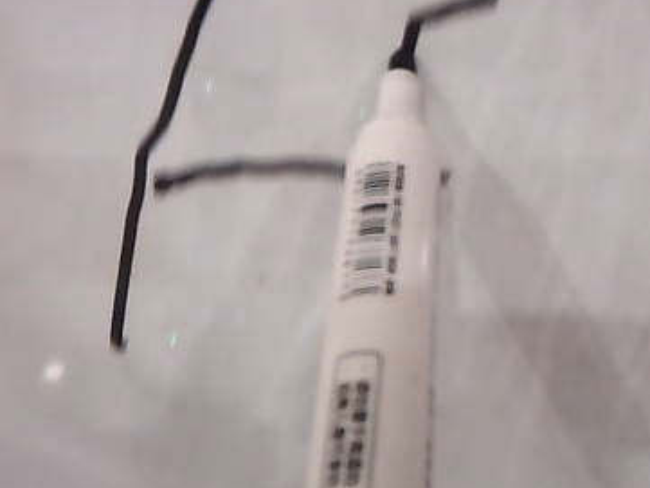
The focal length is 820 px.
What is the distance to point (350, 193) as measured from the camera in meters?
0.124

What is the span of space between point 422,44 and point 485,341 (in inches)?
2.19

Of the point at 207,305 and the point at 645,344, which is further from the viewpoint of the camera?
the point at 207,305

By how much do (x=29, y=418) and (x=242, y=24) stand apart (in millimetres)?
114

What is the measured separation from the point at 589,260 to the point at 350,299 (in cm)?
5.3

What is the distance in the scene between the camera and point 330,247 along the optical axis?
16.1 cm

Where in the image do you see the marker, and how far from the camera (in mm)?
(373, 418), 99 mm

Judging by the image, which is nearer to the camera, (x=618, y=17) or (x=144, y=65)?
(x=618, y=17)

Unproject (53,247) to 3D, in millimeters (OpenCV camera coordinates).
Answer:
(-59, 1, 189)

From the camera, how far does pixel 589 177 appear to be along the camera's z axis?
0.448ft

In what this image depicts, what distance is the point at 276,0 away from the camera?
15.0 cm

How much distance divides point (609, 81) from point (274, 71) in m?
0.060

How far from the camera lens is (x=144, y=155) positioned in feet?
0.562

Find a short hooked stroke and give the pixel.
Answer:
(445, 8)

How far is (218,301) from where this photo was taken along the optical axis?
0.577 ft

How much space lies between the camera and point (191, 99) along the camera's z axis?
16.3 centimetres

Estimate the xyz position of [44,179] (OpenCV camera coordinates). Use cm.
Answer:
(-5.8, -1.3, 18.3)

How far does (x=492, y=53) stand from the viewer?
13.7 cm
